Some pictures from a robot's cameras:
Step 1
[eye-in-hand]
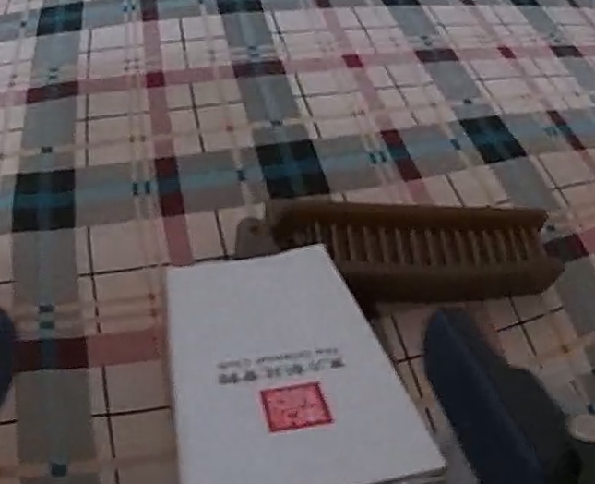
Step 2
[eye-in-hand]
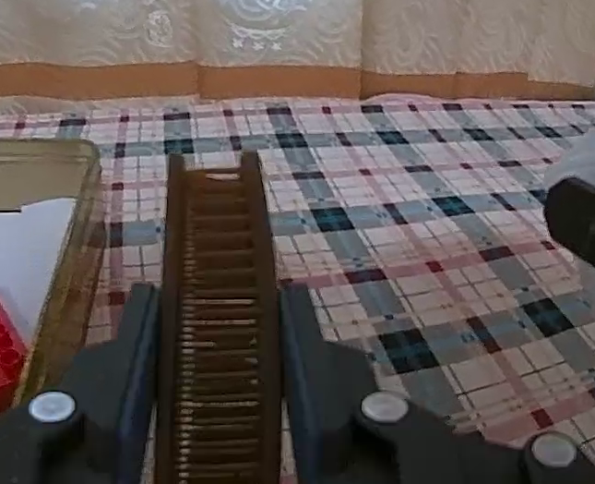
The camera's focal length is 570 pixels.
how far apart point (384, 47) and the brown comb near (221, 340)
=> Roughly 43.7 cm in a straight line.
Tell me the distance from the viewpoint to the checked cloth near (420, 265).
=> I'd estimate 30.0 cm.
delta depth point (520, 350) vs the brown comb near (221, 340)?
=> It's 14.0 cm deeper.
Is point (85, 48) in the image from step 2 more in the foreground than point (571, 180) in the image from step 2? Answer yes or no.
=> no
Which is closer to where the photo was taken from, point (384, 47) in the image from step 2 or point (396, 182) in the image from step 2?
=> Pretty sure it's point (396, 182) in the image from step 2.
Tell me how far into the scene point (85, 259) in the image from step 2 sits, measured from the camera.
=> Around 22.0 cm.
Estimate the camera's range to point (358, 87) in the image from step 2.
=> Somewhere near 50.1 cm.
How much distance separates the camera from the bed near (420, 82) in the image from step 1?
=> Approximately 22.7 cm.
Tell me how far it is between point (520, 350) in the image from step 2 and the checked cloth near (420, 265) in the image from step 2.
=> approx 7.6 cm
